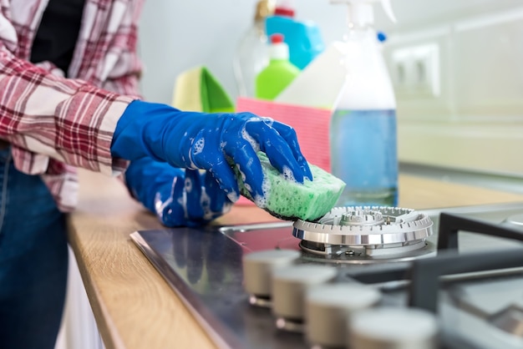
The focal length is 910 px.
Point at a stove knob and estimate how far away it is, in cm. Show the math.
Location: (296, 292)
Endpoints: (276, 324), (313, 265)
Apparent size = √((313 - 276)² + (324 - 265)²) = 70 px
True size ≈ 5.3 cm
Distance from the camera = focal length · true size / apparent size = 910 · 5.3 / 70 = 68.9 cm
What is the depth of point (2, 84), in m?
1.16
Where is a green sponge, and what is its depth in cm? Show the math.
Location: (296, 193)
Endpoints: (240, 186), (338, 197)
Apparent size = √((338 - 240)² + (197 - 186)²) = 99 px
True size ≈ 10.0 cm
Distance from the camera = focal length · true size / apparent size = 910 · 10.0 / 99 = 91.9 cm
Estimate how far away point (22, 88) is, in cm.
115.2
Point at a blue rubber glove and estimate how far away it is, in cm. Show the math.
Location: (210, 144)
Endpoints: (116, 127), (307, 164)
Apparent size = √((307 - 116)² + (164 - 127)²) = 195 px
True size ≈ 20.7 cm
Distance from the camera = focal length · true size / apparent size = 910 · 20.7 / 195 = 96.6 cm
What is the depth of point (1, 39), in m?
1.24
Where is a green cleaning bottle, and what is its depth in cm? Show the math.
Location: (276, 70)
Endpoints: (267, 98), (282, 35)
Apparent size = √((282 - 267)² + (98 - 35)²) = 65 px
True size ≈ 10.8 cm
Distance from the camera = focal length · true size / apparent size = 910 · 10.8 / 65 = 151.2 cm
